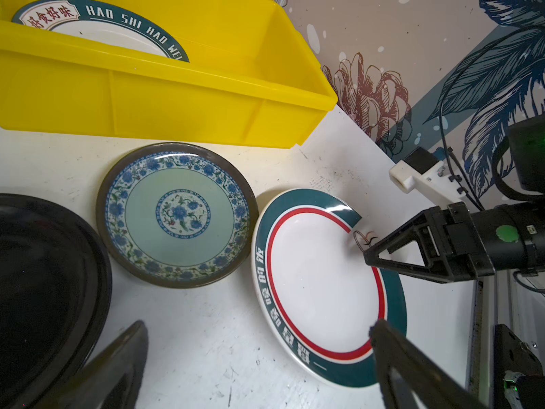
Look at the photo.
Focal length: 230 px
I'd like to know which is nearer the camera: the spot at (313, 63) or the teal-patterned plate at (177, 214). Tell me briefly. The teal-patterned plate at (177, 214) is in front.
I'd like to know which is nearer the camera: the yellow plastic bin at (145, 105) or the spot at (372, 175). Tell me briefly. The yellow plastic bin at (145, 105) is in front.
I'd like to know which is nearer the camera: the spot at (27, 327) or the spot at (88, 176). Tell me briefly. The spot at (27, 327) is in front.
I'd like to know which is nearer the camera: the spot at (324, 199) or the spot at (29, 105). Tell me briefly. The spot at (29, 105) is in front.
